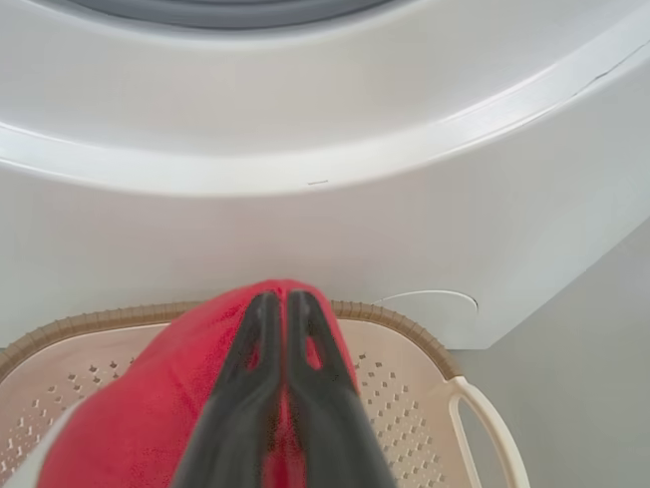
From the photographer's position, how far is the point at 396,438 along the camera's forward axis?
31.4 cm

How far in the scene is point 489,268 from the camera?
325mm

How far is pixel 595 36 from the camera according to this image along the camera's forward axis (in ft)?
0.71

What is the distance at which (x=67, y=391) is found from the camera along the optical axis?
0.818ft

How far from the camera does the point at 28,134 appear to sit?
0.610 ft
